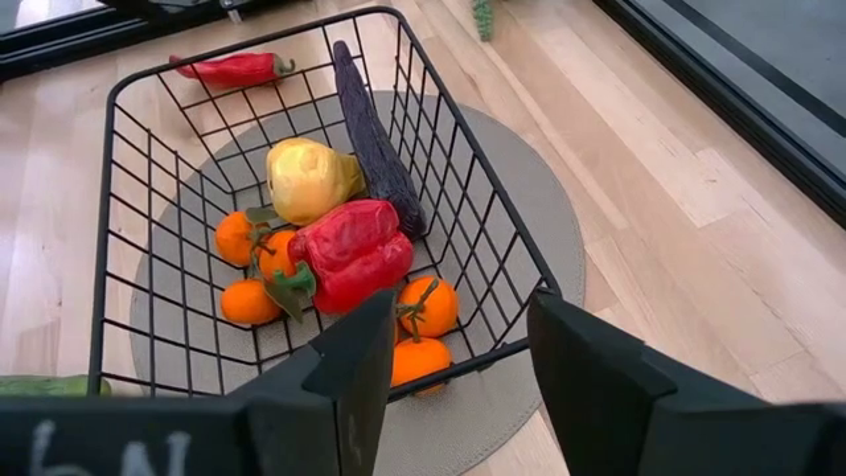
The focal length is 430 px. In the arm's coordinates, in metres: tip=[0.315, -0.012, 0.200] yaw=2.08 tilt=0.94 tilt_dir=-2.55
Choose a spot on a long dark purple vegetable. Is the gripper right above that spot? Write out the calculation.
Long dark purple vegetable: pixel (377, 139)
Where the gripper would land: (475, 434)
Error right in the image ~ -0.065 m
Error up in the image ~ 0.209 m
Image right, in the arm's axes = (cos(yaw), sin(yaw)) = (cos(2.08), sin(2.08)) = (-0.487, 0.873)
Image up, in the arm's axes = (-sin(yaw), cos(yaw)) = (-0.873, -0.487)
Move = error right * image right + error up * image up = -0.065 * (-0.487, 0.873) + 0.209 * (-0.873, -0.487) = (-0.151, -0.159) m
Goal = tip + move = (0.315, -0.012) + (-0.151, -0.159) = (0.164, -0.171) m
Length of the move = sqrt((-0.151)**2 + (-0.159)**2) = 0.219 m
Lined up (within 0.02 m)? 0.219 >= 0.02, so no
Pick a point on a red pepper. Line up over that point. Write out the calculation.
Red pepper: pixel (352, 251)
Where the gripper would land: (475, 434)
Error right in the image ~ -0.076 m
Error up in the image ~ 0.104 m
Image right, in the arm's axes = (cos(yaw), sin(yaw)) = (cos(2.08), sin(2.08)) = (-0.487, 0.873)
Image up, in the arm's axes = (-sin(yaw), cos(yaw)) = (-0.873, -0.487)
Move = error right * image right + error up * image up = -0.076 * (-0.487, 0.873) + 0.104 * (-0.873, -0.487) = (-0.054, -0.117) m
Goal = tip + move = (0.315, -0.012) + (-0.054, -0.117) = (0.261, -0.129) m
Length of the move = sqrt((-0.054)**2 + (-0.117)**2) = 0.129 m
Lined up to begin with (within 0.02 m)? 0.129 >= 0.02, so no
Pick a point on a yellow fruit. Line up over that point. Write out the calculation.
Yellow fruit: pixel (311, 179)
Where the gripper would land: (475, 434)
Error right in the image ~ -0.112 m
Error up in the image ~ 0.167 m
Image right, in the arm's axes = (cos(yaw), sin(yaw)) = (cos(2.08), sin(2.08)) = (-0.487, 0.873)
Image up, in the arm's axes = (-sin(yaw), cos(yaw)) = (-0.873, -0.487)
Move = error right * image right + error up * image up = -0.112 * (-0.487, 0.873) + 0.167 * (-0.873, -0.487) = (-0.091, -0.179) m
Goal = tip + move = (0.315, -0.012) + (-0.091, -0.179) = (0.224, -0.191) m
Length of the move = sqrt((-0.091)**2 + (-0.179)**2) = 0.201 m
Lined up to begin with (within 0.02 m)? 0.201 >= 0.02, so no
